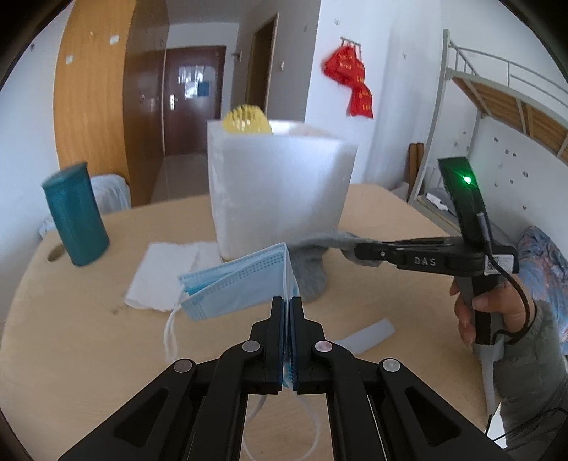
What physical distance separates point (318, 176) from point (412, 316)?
0.693 ft

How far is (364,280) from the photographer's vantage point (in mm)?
278

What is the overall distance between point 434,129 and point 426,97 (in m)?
1.15

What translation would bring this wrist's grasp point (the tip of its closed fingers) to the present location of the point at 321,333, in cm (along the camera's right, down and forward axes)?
(1.6, 0.4, -3.9)

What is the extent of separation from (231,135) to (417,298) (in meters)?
0.30

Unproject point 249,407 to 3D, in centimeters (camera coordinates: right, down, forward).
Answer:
(-2.9, 13.1, 14.1)

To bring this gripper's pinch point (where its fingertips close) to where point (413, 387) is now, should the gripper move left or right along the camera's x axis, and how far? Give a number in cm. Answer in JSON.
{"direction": "right", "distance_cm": 4.2}

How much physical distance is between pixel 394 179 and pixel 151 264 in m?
2.49

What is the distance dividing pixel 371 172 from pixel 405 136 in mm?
622

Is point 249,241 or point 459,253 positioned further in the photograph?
point 249,241

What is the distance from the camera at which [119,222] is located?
32.7 cm

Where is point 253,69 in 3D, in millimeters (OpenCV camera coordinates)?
(-397, -2227, 2054)

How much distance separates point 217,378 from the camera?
0.06 meters

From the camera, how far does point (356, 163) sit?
5.955 ft

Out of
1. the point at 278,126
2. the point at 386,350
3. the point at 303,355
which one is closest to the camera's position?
the point at 303,355

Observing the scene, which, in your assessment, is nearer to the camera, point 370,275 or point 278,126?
point 370,275

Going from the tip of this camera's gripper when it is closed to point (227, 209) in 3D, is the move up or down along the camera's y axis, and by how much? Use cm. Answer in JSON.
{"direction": "up", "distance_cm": 7.6}

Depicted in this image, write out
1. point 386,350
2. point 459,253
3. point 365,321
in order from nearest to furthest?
point 459,253
point 386,350
point 365,321

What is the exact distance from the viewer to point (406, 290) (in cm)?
26.7

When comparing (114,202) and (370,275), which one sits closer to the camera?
(370,275)

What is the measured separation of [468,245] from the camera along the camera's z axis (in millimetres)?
135

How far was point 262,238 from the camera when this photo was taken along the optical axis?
0.28m

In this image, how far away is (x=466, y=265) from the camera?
121mm

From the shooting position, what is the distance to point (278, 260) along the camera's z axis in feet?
0.49

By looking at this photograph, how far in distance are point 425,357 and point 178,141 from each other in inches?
161.74

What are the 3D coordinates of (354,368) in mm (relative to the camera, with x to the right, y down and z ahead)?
(24, 43, 65)

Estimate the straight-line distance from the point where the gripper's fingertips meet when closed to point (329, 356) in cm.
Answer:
6.1
